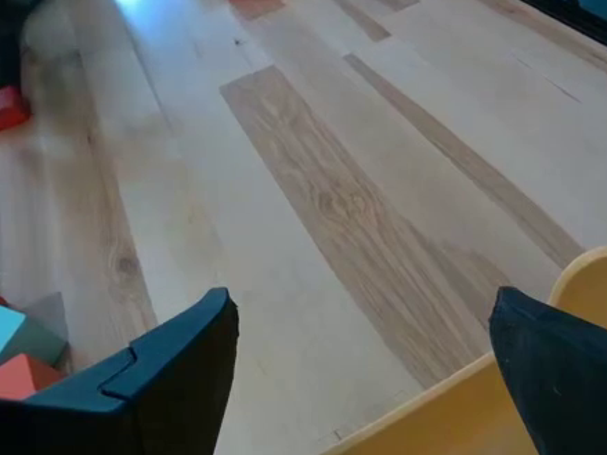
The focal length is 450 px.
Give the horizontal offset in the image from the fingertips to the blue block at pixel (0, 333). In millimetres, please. left 150
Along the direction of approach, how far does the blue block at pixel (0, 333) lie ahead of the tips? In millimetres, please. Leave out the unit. 69
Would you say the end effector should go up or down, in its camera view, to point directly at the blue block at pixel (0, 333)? down
